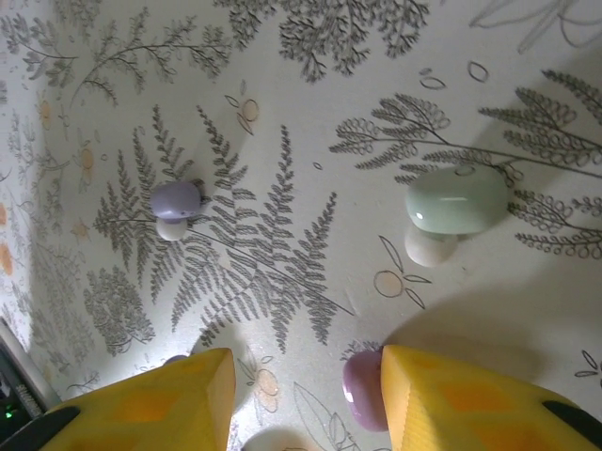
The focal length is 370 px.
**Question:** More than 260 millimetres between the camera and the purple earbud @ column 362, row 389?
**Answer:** no

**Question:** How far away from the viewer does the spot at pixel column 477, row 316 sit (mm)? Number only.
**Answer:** 91

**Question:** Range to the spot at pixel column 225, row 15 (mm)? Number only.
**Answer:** 127

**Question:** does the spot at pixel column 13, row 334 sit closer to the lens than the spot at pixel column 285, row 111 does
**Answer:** no

